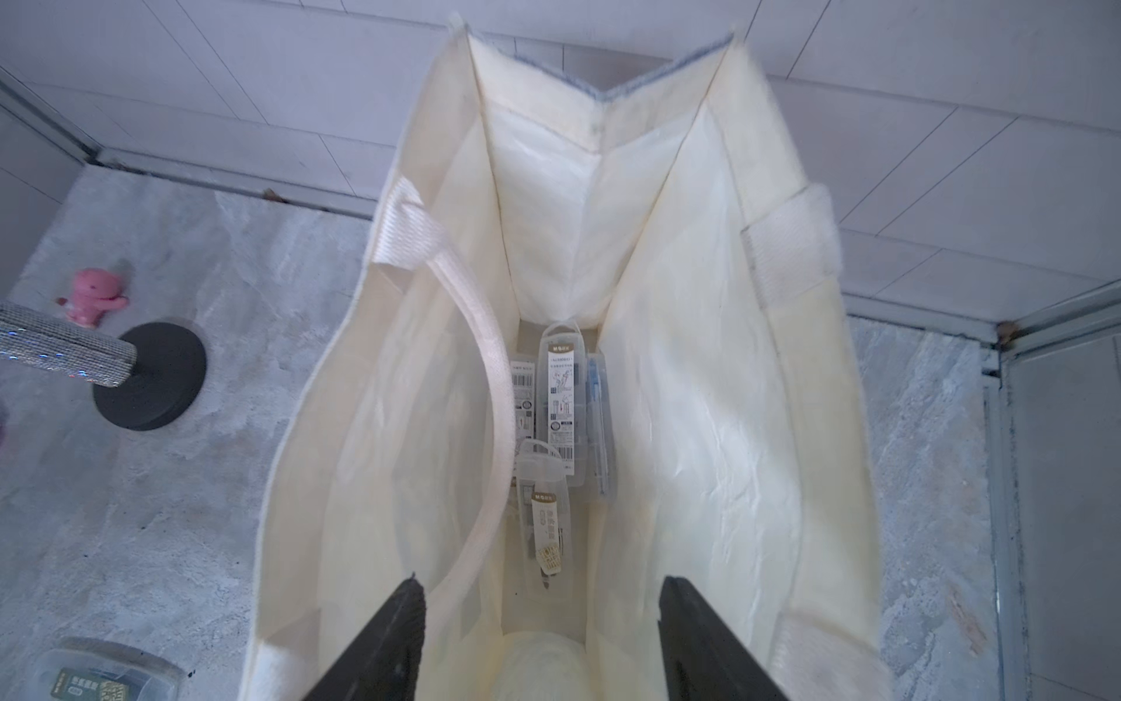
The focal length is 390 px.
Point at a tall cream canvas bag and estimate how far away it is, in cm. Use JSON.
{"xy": [628, 210], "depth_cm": 22.9}
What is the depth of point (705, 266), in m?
0.191
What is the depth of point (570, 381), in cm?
34.8
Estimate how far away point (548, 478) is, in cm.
33.1
